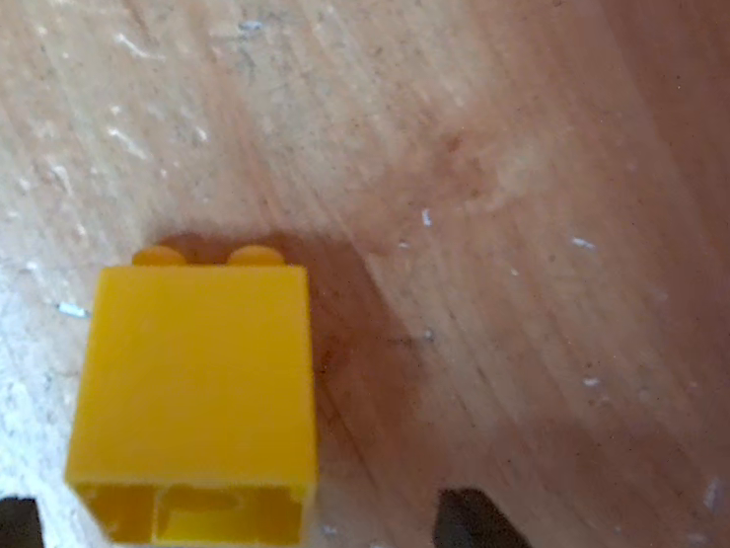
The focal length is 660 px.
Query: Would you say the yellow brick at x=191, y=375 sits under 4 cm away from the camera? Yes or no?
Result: no
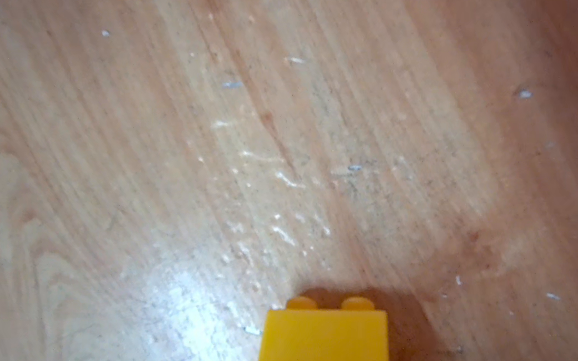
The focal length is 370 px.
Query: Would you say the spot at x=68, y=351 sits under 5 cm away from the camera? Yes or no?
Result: no
